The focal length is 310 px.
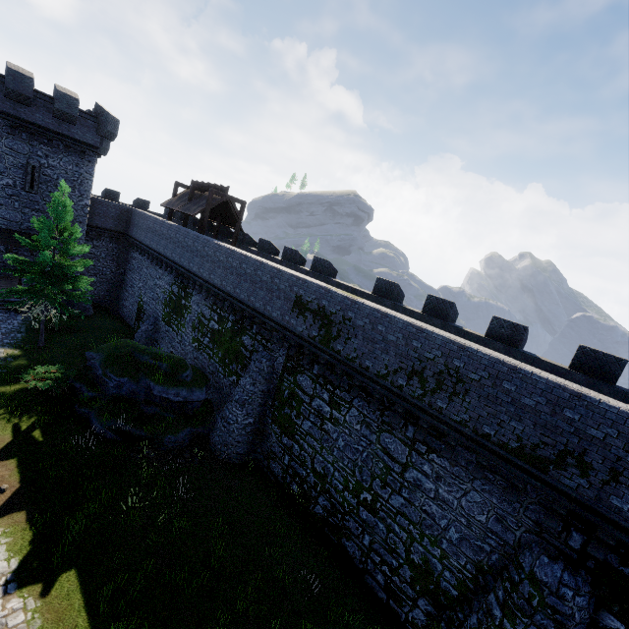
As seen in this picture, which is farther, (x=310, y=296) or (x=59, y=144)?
(x=59, y=144)

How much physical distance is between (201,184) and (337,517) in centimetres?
2521

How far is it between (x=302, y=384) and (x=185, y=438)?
6.94 m

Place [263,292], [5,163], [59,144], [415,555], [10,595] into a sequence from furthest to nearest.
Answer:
[59,144]
[5,163]
[263,292]
[415,555]
[10,595]

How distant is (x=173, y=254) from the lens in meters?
24.0

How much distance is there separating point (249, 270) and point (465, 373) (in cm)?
1221

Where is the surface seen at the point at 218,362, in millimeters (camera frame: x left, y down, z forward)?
(6122, 3045, 20094)

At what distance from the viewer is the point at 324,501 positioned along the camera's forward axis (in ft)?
45.9

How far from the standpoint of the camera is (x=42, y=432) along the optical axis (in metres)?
14.6

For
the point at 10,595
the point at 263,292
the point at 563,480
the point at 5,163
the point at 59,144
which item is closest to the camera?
the point at 563,480

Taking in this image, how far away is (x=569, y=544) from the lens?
8.50 m

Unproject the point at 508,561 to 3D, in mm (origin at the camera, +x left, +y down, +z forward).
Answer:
(-5762, 7337, 9336)

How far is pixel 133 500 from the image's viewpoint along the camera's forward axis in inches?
502

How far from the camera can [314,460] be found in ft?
47.5

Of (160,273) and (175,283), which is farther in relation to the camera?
(160,273)

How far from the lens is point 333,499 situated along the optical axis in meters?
13.7

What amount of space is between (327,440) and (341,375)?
10.2 feet

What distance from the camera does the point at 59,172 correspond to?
80.2 ft

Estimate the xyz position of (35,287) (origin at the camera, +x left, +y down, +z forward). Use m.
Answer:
(17.64, -1.71, 19.91)

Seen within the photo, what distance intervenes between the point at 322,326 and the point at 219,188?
16.3 meters

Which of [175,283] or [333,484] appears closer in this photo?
[333,484]

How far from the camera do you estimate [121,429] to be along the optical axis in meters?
15.6

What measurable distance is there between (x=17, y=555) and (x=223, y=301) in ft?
44.4
